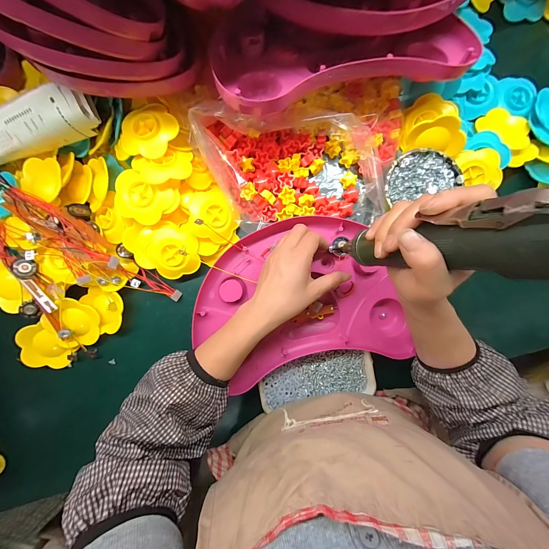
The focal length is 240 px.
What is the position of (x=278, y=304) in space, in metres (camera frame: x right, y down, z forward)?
(0.005, 0.035, 0.283)

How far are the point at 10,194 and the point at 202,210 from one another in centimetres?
25.6

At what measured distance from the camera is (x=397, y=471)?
0.182 m

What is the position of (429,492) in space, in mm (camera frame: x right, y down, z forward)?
(109, 154, 169)

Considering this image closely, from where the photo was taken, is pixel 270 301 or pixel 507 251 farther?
pixel 270 301

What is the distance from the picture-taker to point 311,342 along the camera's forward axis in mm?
364

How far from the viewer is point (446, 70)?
299 mm

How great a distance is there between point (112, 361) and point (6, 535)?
1.130 meters

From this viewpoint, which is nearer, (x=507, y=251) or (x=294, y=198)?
(x=507, y=251)

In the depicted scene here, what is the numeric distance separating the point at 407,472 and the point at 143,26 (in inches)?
18.46

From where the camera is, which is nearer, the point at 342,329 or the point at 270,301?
the point at 270,301

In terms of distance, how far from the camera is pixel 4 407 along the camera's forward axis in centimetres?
40.0

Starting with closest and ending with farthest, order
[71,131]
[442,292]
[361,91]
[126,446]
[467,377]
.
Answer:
[442,292], [126,446], [467,377], [71,131], [361,91]

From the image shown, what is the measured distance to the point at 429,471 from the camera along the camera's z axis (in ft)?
0.596

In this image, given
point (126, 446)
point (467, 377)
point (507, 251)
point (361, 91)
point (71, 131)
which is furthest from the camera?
point (361, 91)

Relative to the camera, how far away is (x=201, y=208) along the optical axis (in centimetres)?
35.0

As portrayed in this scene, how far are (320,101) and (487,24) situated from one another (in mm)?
315

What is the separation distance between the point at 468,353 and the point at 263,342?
251 mm

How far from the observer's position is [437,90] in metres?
0.369

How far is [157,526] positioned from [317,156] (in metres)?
0.470

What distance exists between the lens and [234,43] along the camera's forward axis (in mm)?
326

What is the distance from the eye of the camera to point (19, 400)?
400 millimetres

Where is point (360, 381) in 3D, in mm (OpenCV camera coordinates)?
(137, 170, 380)
